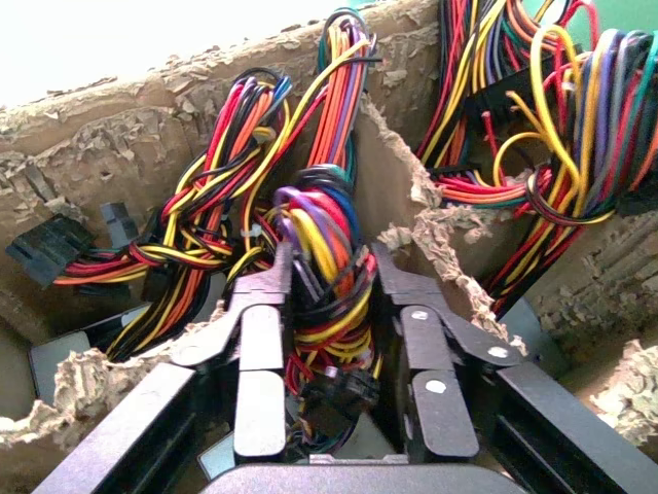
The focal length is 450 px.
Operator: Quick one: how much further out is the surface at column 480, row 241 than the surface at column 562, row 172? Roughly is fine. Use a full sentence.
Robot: How much farther the surface at column 480, row 241 is than the surface at column 562, row 172 from the camera: 3 cm.
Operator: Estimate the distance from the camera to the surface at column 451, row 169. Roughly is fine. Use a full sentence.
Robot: The camera sees the surface at column 451, row 169 at a depth of 22 cm.
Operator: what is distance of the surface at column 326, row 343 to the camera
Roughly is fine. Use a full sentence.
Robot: The surface at column 326, row 343 is at a depth of 13 cm.
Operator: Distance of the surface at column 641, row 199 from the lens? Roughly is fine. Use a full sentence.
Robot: The camera is separated from the surface at column 641, row 199 by 16 cm.
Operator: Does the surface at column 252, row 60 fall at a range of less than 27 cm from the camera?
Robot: Yes.
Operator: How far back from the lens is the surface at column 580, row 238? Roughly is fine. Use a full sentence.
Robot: The surface at column 580, row 238 is at a depth of 21 cm.
